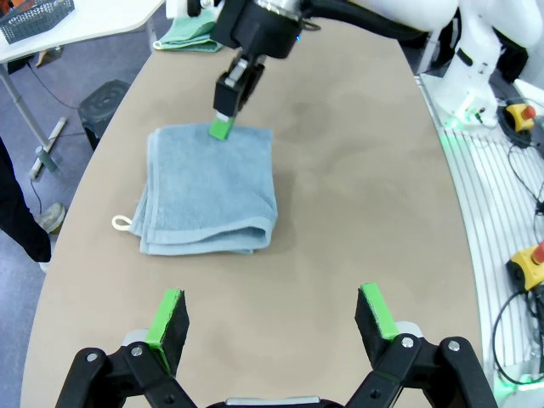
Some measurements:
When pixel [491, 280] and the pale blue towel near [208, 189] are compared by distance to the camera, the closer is the pale blue towel near [208, 189].
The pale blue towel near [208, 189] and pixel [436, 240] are 31.4 cm apart.
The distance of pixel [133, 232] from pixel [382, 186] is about 35.3 cm.
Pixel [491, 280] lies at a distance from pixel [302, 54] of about 61.5 cm.
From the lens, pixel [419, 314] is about 33.2 cm away.
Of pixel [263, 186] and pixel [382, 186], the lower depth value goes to pixel [263, 186].
